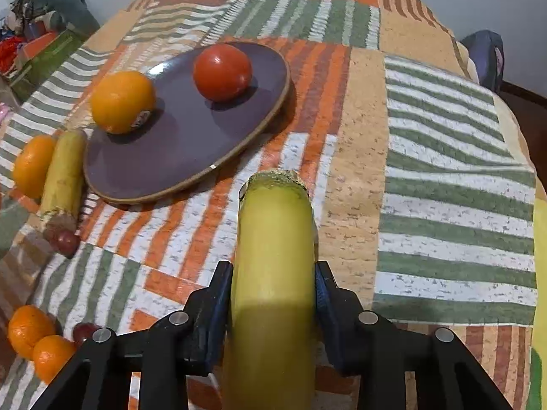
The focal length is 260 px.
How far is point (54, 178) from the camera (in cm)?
15.5
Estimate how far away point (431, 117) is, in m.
0.169
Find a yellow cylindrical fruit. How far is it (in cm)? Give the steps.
Location: (273, 264)
Endpoints: (230, 295), (315, 303)
Apparent size = sqrt((315 - 230)^2 + (303 - 295)^2) = 85 px
Actual size: about 3.3 cm
Distance = focal length * actual size / apparent size = 260 * 3.3 / 85 = 10.1 cm
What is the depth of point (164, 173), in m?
0.164
